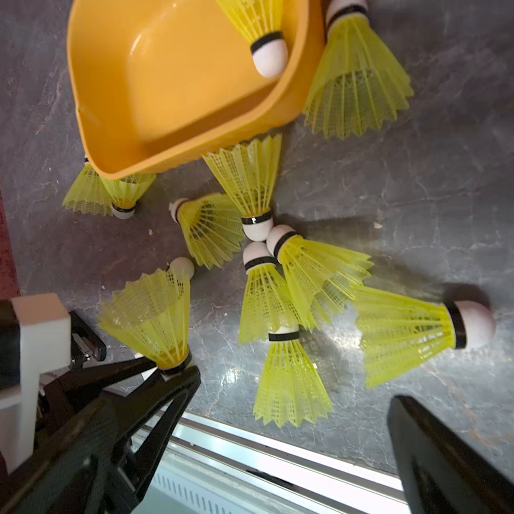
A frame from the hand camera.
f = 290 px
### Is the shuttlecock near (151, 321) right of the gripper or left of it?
left

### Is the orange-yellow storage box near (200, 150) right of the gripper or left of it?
left

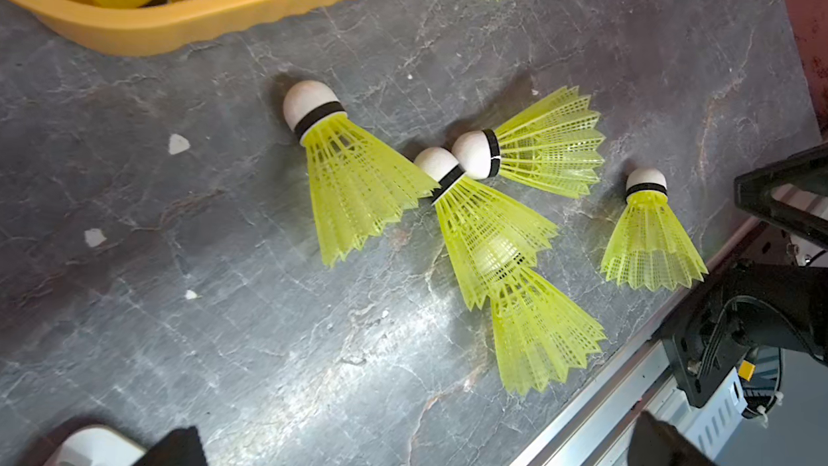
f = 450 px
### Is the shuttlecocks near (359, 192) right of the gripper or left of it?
left

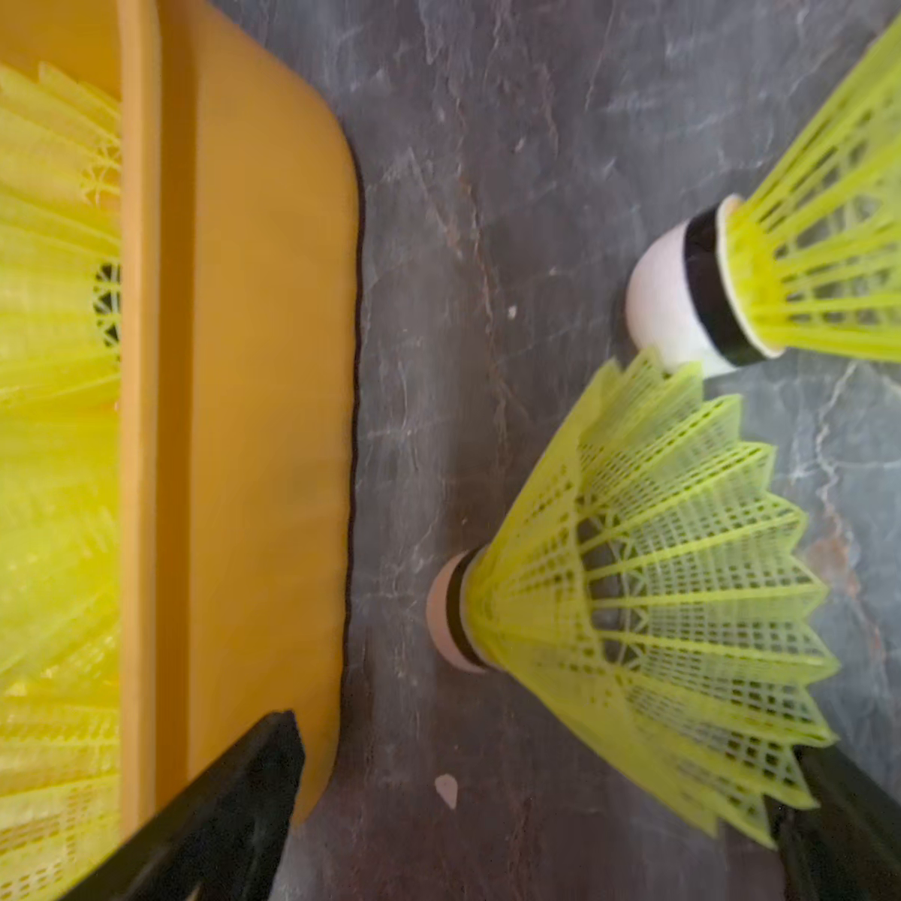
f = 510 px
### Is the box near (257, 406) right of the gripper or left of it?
left

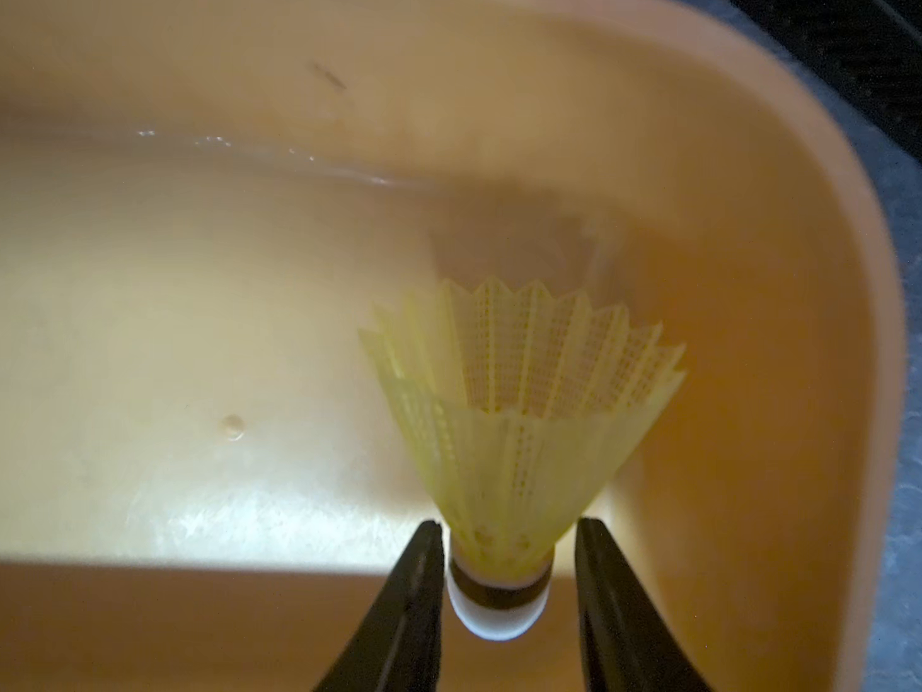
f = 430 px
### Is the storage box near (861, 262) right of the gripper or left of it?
right

